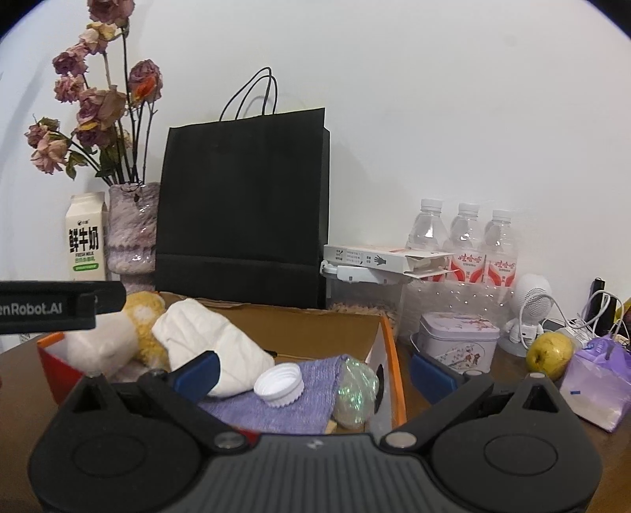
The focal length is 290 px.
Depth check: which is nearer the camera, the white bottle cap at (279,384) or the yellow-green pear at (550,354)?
The white bottle cap is nearer.
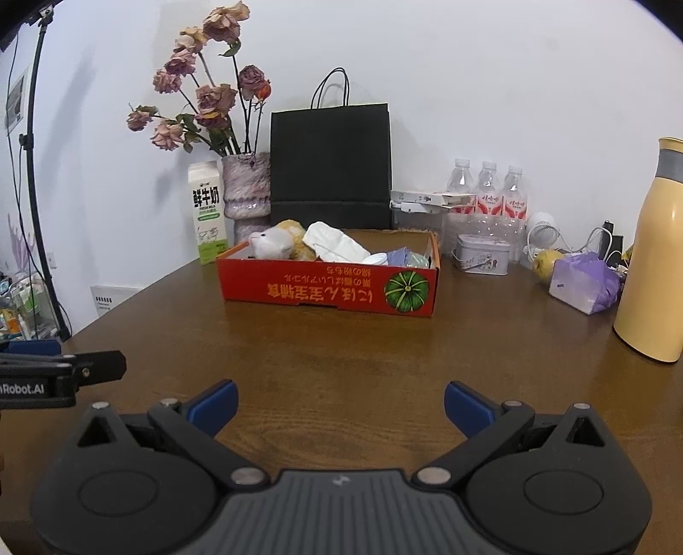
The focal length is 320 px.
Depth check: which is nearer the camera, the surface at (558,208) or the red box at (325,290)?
The red box at (325,290) is nearer.
